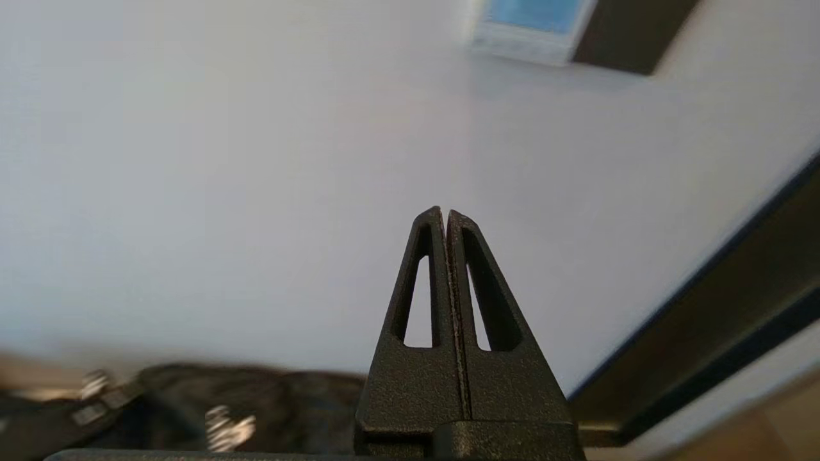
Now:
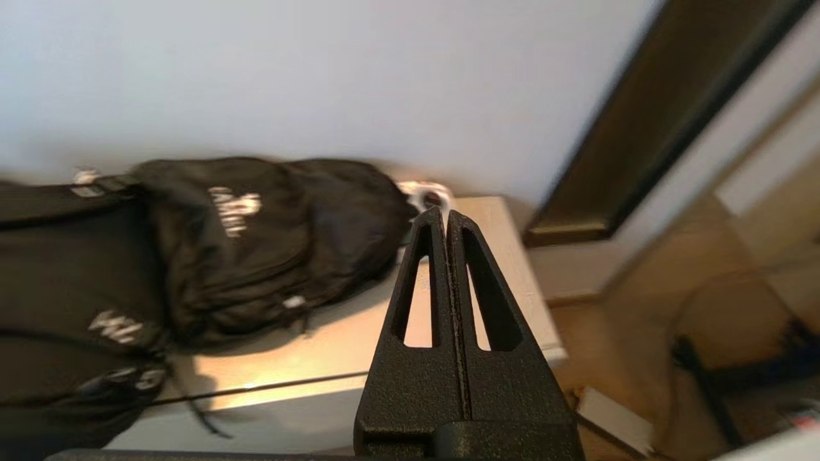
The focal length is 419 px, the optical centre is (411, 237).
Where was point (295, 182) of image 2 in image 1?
[295, 401]
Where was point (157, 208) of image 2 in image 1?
[154, 419]
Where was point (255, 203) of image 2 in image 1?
[248, 429]
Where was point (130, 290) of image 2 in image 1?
out of view
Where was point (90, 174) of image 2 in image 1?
[97, 384]
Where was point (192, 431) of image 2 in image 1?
out of view
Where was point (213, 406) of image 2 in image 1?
out of view
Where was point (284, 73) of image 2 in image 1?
[297, 317]
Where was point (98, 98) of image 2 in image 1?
[124, 320]
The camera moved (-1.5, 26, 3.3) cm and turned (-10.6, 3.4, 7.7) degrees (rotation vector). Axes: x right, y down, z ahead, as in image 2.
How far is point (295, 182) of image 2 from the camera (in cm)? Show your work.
Match in image 1: (295, 401)
Lens distortion: small
Without the rotation = (295, 401) rotated by (10.6, -3.4, -7.7) degrees = (292, 334)
Disparity in y = 334 − 182 = 152 px
Pixels from centre = 334 − 237 = 97 px
Depth = (focal length × move down − pixels from centre × move ahead) / disparity = (419 × 26 − 97 × 3.3) / 152 = (10894 − 320.1) / 152 = 10573.9 / 152 = 69.6 cm
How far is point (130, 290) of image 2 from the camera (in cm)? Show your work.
Match in image 1: out of view, so can't triangulate
Depth by eye ≈ 50.1 cm
